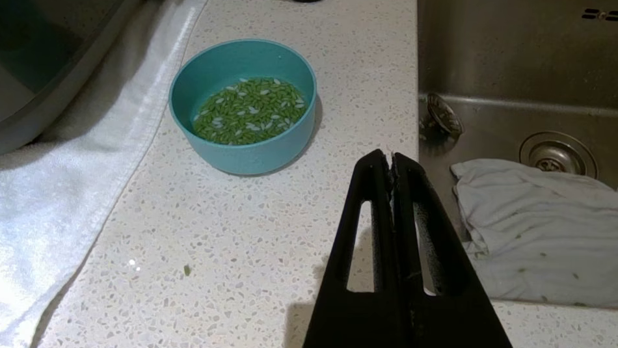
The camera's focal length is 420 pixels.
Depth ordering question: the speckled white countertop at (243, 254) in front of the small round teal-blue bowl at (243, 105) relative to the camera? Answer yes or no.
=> Yes.
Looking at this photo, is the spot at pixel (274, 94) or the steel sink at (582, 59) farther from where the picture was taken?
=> Farther: the steel sink at (582, 59)
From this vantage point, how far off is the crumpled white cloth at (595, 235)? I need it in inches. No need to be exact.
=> Around 21 inches.
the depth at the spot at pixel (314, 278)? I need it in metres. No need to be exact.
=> About 0.31 metres.
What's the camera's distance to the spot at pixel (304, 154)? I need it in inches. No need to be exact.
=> I'd say 14 inches.
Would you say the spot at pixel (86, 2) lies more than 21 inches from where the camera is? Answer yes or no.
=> No.
